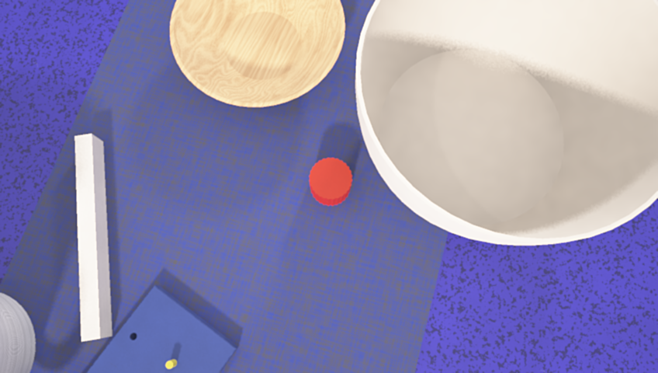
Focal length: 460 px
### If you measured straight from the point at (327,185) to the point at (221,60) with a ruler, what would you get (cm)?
12.5

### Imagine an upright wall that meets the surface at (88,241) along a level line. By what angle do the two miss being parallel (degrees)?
90

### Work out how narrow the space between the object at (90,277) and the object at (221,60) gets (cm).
7.7

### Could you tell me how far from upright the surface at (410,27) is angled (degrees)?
15

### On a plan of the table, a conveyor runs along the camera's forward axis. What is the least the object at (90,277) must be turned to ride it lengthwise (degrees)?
10

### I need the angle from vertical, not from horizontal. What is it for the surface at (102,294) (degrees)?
0

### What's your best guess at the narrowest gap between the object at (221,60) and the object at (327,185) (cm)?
4.4

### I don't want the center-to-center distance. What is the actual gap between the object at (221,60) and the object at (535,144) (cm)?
2.8

